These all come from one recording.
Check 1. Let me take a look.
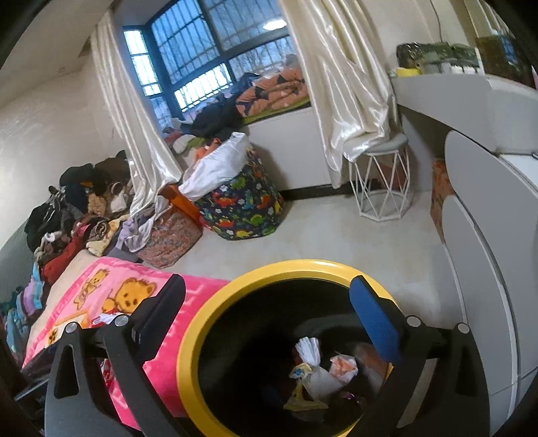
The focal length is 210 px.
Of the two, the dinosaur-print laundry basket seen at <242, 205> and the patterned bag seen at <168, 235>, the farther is the patterned bag.
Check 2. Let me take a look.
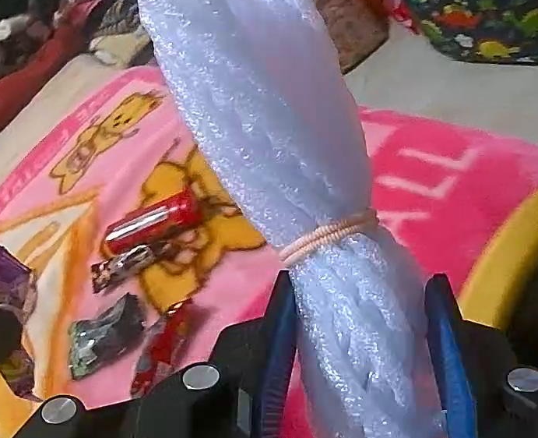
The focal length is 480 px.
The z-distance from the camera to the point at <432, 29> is 1.16 meters.
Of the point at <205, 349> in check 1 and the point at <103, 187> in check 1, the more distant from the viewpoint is the point at <103, 187> in check 1.
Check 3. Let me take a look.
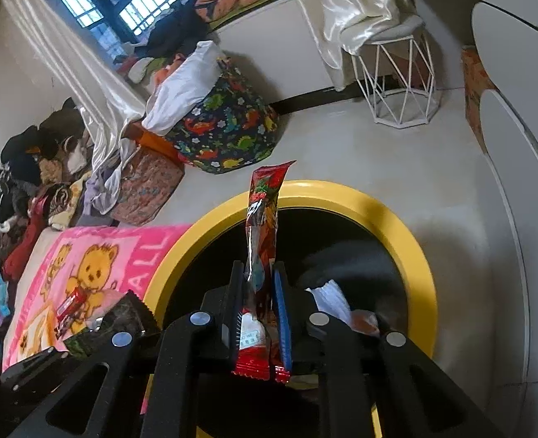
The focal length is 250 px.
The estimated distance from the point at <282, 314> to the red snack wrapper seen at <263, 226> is 0.05 meters.
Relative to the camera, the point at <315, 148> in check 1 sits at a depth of 1.25 meters.
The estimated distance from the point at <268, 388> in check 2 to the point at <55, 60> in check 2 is 1.73 meters.
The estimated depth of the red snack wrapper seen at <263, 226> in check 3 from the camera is 0.12 meters.
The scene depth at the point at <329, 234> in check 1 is 1.13 meters.
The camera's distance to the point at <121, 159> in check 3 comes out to 1.30 meters.
